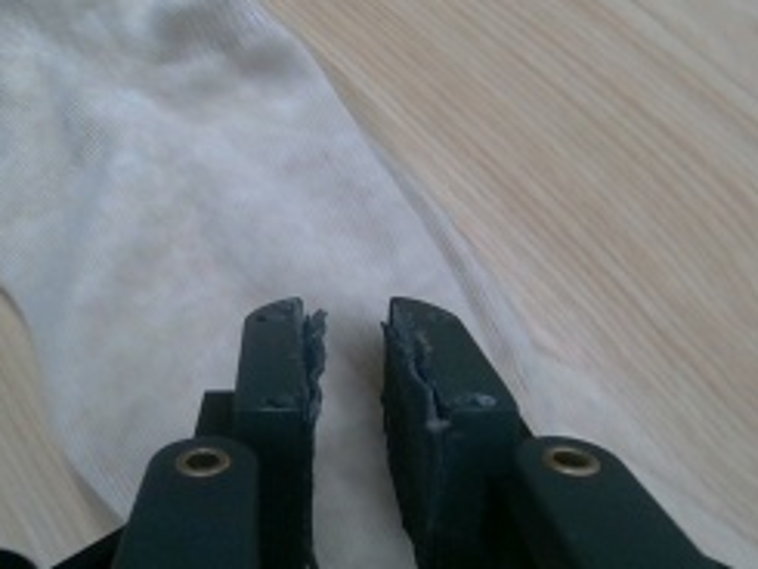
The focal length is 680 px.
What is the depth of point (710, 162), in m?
0.143
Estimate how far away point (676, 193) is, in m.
0.141
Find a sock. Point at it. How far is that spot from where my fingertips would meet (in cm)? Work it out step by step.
Where the fingertips would meet: pixel (345, 360), depth ~ 11.2 cm
Sock: pixel (150, 183), depth ~ 14.6 cm
Ahead = object depth - fingertip depth = 14.6 - 11.2 = 3.4 cm
Right of the fingertips ~ -4.0 cm
Down from the fingertips ~ -3.6 cm
Straight-line distance = sqrt(ahead**2 + right**2 + down**2) = sqrt(3.4**2 + (-4.0)**2 + (-3.6)**2) = 6.4 cm
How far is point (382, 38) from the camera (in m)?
0.172
